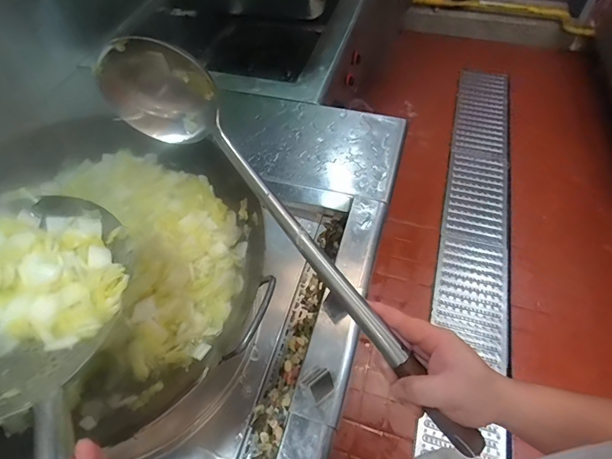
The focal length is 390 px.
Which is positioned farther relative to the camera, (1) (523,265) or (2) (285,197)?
(1) (523,265)

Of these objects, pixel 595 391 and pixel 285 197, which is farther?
pixel 595 391

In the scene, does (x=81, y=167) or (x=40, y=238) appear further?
(x=81, y=167)

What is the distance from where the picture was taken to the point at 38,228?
0.489 metres

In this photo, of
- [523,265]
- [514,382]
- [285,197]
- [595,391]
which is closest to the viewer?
[514,382]

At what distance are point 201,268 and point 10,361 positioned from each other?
265 mm

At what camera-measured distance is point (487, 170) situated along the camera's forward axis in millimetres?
1907

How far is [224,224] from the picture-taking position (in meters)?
0.670

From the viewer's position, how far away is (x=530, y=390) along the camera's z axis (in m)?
0.357

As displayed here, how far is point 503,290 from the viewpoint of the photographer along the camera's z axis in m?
1.580

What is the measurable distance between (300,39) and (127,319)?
1.096 metres

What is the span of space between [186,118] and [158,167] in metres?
0.356

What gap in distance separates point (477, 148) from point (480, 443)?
74.16 inches

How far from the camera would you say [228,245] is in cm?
64.7

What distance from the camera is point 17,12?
3.124 ft

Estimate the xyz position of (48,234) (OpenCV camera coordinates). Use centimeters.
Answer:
(-31.7, 0.7, 47.3)

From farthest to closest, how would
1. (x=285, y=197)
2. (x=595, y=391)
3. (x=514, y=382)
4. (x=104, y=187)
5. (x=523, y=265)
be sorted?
(x=523, y=265) → (x=595, y=391) → (x=285, y=197) → (x=104, y=187) → (x=514, y=382)

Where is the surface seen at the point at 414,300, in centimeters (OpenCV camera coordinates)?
(44.0, 28.7, 159.9)

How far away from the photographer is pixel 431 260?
1.673 metres

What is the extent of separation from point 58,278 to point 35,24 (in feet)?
2.959

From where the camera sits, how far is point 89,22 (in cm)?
115.6

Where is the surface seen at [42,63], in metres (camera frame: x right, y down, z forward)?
(-0.683, -0.430, 1.001)

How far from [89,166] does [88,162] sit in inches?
0.45
